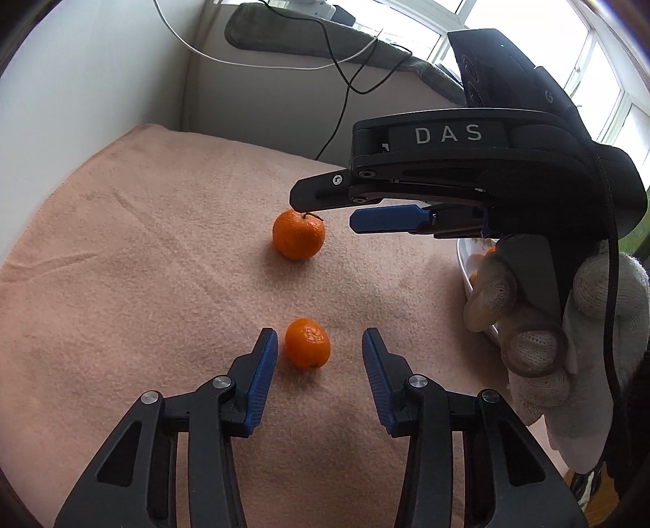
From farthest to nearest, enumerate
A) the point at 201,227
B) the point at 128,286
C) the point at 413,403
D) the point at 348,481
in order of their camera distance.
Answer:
the point at 201,227, the point at 128,286, the point at 348,481, the point at 413,403

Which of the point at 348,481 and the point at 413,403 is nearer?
the point at 413,403

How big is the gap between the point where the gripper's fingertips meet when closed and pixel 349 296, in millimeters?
50

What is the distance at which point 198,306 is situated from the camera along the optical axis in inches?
5.02

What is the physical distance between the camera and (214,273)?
0.144 metres

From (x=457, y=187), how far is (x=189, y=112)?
451 mm

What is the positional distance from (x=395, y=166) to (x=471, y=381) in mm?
176

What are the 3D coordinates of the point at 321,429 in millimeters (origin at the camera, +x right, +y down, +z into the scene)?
(1, 81, 108)

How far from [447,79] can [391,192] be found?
0.406 meters

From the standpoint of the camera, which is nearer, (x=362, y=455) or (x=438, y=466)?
(x=438, y=466)

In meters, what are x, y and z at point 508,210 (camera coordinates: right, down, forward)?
(0.078, -0.025, 0.080)

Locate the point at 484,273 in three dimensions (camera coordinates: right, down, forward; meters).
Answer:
(0.076, 0.002, 0.098)

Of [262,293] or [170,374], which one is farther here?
[262,293]

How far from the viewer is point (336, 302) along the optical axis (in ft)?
0.545

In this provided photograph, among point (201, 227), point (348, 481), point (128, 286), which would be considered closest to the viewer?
point (348, 481)

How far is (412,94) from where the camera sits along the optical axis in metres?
0.315

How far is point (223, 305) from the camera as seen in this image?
134 mm

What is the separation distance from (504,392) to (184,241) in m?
0.287

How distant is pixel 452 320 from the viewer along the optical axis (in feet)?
0.635

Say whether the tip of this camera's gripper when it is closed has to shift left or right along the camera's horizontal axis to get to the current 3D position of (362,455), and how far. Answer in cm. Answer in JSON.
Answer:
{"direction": "right", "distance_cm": 2.3}

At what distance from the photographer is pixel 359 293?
17.7 centimetres

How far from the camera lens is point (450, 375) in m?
0.156

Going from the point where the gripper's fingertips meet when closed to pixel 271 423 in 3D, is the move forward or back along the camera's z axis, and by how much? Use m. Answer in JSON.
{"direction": "back", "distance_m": 0.028}

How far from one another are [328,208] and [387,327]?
0.311 ft

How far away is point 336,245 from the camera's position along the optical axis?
0.199 metres

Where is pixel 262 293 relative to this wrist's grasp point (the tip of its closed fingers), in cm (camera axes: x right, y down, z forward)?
(-3.5, -2.1, 2.0)
